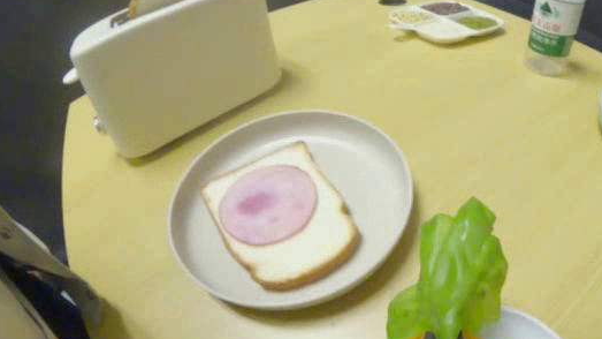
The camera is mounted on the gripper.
farther one between pixel (474, 42) and the toaster at (182, 69)	pixel (474, 42)
farther from viewpoint pixel (248, 149) vs the plate at (382, 211)	pixel (248, 149)
est. distance pixel (404, 80) to the plate at (382, 211)	23 cm
z offset pixel (404, 80) from pixel (431, 173)	12 cm
measured distance pixel (362, 216) to the toaster at (182, 69)	25 cm
